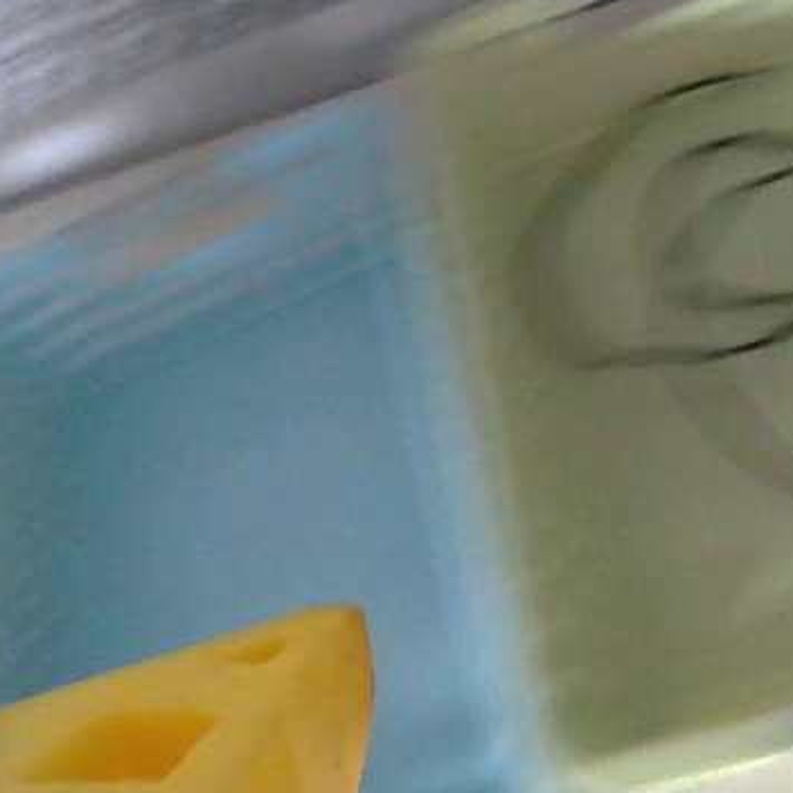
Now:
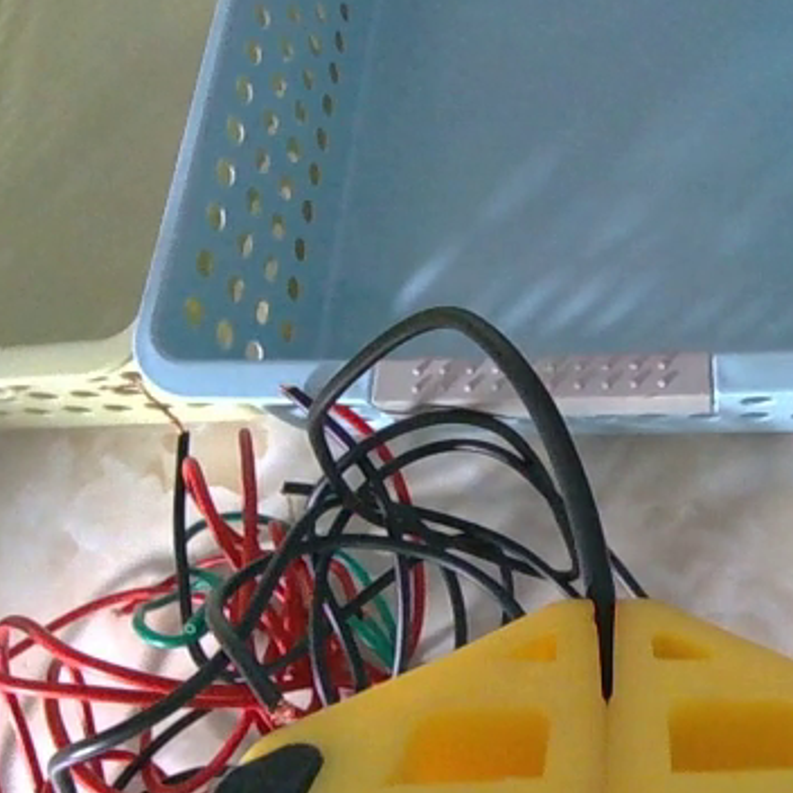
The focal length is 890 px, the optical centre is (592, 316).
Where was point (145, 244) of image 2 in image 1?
out of view
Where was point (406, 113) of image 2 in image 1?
[122, 650]
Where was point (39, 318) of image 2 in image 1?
out of view
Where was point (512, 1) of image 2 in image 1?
[197, 498]
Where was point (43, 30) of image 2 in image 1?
out of view
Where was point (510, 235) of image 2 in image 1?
hidden
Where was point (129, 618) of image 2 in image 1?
out of view
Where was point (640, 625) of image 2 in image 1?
on the gripper
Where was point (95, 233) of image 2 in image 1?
out of view
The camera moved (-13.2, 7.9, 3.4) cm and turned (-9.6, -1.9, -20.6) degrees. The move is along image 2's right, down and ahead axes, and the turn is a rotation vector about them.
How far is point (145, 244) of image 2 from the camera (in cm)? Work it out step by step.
In image 1: out of view, so can't triangulate
Depth ≈ 33.8 cm
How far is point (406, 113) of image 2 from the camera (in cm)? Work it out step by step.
In image 1: (122, 650)
Lens distortion: small
Corrected for the turn = (122, 650) rotated by (9.6, 1.9, 20.6) degrees = (115, 318)
Disparity in x = 115 - 406 = -291 px
Pixels from centre = 115 - 592 = -477 px
Depth = (focal length · move right - pixels from centre · move ahead) / disparity = (890 · (-13.2) - (-477) · 3.4) / (-291) = (-11748 - (-1621.8)) / (-291) = -10126.2 / (-291) = 34.8 cm
